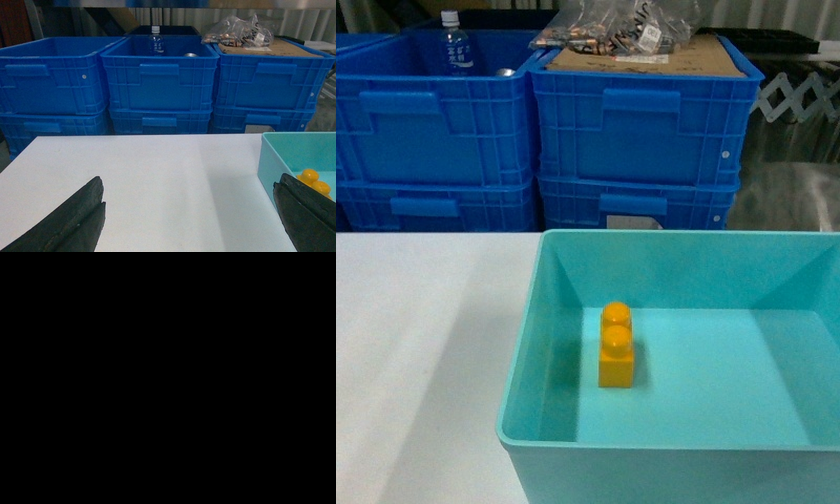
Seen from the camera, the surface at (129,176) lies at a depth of 46.4 centimeters.
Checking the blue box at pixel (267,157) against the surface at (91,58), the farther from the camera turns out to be the surface at (91,58).
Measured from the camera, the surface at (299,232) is 8.4 centimeters away.
